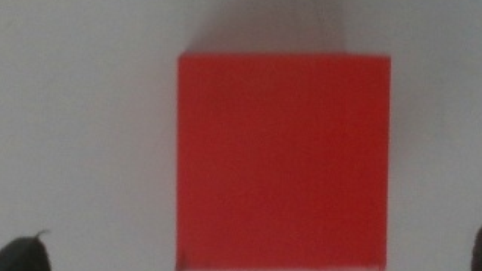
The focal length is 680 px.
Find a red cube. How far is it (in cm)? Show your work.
Location: (282, 165)
Edge pixels: (177, 163), (389, 165)
Apparent size = sqrt((389 - 177)**2 + (165 - 163)**2) = 212 px
Real size ~ 4.7 cm
Distance = focal length * real size / apparent size = 680 * 4.7 / 212 = 15.1 cm
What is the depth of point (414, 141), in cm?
19.9
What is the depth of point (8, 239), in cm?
20.0
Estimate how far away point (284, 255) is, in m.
0.15
